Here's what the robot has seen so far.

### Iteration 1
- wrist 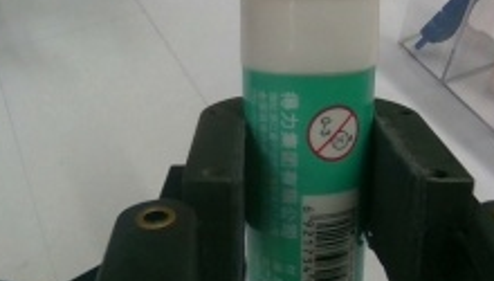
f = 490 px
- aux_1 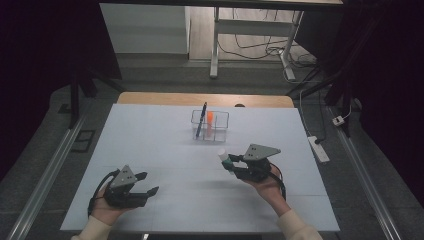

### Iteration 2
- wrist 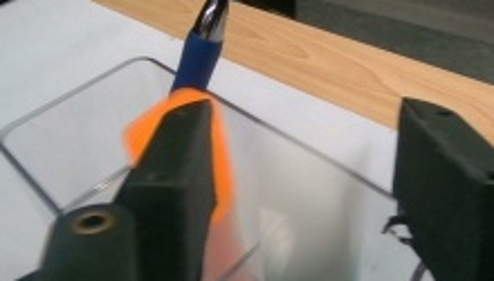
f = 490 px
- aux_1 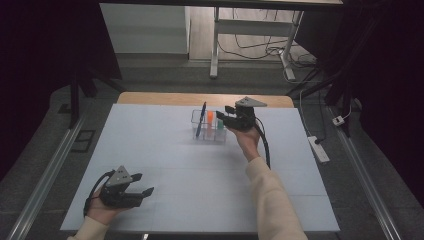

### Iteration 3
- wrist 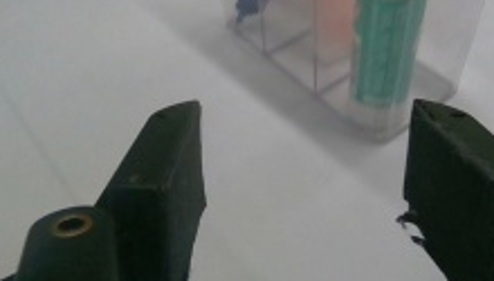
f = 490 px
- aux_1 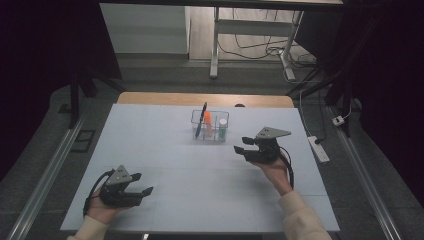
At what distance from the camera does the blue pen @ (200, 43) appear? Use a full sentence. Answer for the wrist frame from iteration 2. The depth of the blue pen @ (200, 43) is 14.1 centimeters.
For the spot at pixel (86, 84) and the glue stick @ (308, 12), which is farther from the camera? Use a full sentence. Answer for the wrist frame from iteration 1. Of the pair the spot at pixel (86, 84) and the glue stick @ (308, 12), the one farther out is the spot at pixel (86, 84).
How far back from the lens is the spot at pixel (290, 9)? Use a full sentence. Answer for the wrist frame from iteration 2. The distance between the lens and the spot at pixel (290, 9) is 140.2 centimeters.
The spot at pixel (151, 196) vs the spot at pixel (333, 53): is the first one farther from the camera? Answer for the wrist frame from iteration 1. Yep
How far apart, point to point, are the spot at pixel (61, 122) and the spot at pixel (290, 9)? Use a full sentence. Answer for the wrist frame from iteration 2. Between the spot at pixel (61, 122) and the spot at pixel (290, 9), the distance is 130.0 centimeters.
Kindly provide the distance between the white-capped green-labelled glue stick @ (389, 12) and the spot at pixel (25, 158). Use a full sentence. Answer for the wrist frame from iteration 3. The vector from the white-capped green-labelled glue stick @ (389, 12) to the spot at pixel (25, 158) has a length of 17.8 centimeters.
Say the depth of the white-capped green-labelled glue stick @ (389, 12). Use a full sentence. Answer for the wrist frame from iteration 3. The photo places the white-capped green-labelled glue stick @ (389, 12) at a depth of 17.0 centimeters.
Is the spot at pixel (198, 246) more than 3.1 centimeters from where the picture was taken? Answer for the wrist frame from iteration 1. Yep
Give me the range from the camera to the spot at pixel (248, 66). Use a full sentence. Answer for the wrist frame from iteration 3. From where the picture was taken, the spot at pixel (248, 66) is about 26.3 centimeters away.
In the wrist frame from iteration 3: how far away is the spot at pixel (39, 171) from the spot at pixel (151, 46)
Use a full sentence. A string stretched from the spot at pixel (151, 46) to the spot at pixel (39, 171) would measure 9.6 centimeters.
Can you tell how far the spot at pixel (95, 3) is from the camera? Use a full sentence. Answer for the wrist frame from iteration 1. The z-distance from the camera to the spot at pixel (95, 3) is 31.7 centimeters.
